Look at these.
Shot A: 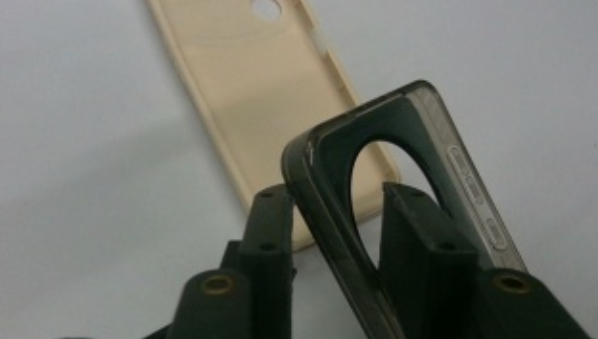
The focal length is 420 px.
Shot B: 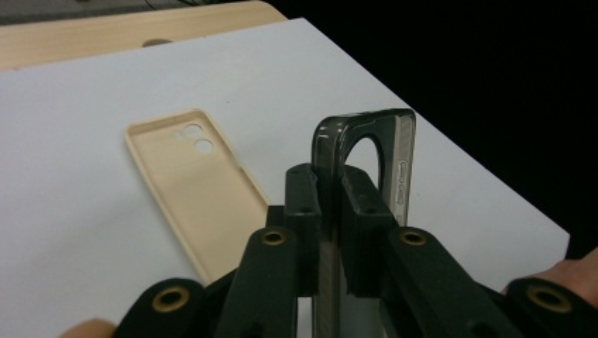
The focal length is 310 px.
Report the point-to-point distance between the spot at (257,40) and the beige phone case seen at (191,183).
26.2 cm
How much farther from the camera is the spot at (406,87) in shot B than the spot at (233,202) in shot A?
67.4 cm
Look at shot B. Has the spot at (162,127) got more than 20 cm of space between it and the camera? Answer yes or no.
Yes
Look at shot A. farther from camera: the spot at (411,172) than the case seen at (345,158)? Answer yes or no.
Yes
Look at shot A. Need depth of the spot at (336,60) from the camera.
23.7 cm
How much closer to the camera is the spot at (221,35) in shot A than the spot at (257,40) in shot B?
21.2 cm
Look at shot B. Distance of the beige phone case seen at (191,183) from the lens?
26.9 cm
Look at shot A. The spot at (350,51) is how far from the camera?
25.0 cm
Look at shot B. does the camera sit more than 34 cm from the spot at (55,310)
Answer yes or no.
No
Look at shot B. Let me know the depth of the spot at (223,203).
26.9 cm
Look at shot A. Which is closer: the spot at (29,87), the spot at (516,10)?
The spot at (29,87)
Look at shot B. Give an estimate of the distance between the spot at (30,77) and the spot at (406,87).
82.2 cm
